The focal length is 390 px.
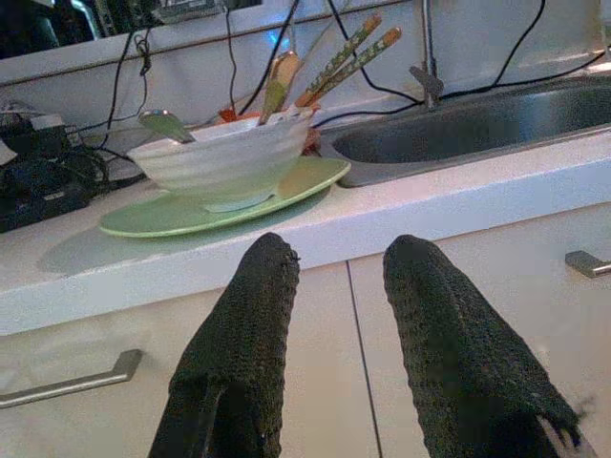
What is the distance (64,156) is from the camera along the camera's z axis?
65.2 cm

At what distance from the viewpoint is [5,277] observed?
1.067 feet

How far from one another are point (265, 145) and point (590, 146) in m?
0.273

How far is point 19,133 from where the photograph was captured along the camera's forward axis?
64.3 cm

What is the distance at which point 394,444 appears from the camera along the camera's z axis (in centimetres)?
40.6

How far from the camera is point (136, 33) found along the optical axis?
669 millimetres

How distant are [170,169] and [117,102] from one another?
55.0 cm

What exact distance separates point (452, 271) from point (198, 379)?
52mm

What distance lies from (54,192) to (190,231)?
1.143 feet

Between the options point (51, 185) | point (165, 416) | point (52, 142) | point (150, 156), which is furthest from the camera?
point (52, 142)

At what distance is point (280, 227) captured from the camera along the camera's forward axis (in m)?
0.288

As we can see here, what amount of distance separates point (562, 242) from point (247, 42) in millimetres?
611

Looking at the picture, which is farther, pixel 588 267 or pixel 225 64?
pixel 225 64

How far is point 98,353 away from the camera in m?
0.313

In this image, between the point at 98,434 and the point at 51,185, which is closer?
the point at 98,434

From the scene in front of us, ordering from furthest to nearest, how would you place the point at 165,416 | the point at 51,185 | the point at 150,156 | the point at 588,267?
the point at 51,185 > the point at 588,267 > the point at 150,156 > the point at 165,416

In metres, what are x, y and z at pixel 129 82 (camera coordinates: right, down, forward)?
(-0.336, -0.275, 0.712)

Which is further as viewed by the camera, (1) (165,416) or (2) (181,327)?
(2) (181,327)

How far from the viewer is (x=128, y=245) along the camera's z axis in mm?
319

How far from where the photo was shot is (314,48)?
0.713m

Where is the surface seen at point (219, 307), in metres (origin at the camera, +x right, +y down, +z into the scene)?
(-0.017, 0.015, 0.074)

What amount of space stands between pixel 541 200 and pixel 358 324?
178 millimetres

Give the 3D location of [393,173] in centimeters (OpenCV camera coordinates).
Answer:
(7.9, -5.4, 36.4)
